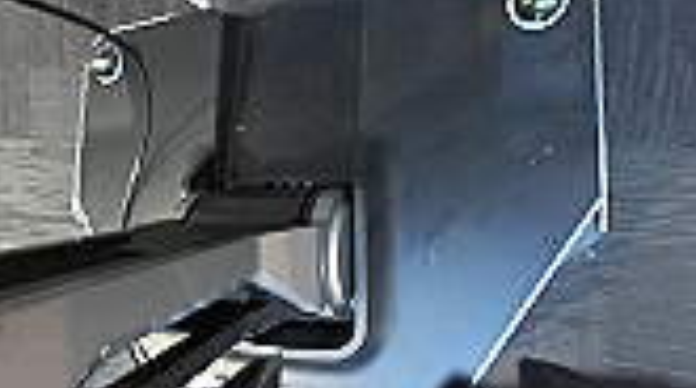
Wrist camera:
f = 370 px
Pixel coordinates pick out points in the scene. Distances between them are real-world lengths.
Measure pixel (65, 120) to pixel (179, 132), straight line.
approx 62.5 cm

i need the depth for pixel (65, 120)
I'd estimate 88.0 cm.

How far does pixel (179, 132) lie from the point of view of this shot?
Around 47.7 cm.

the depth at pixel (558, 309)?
It's roughly 64.1 cm from the lens.

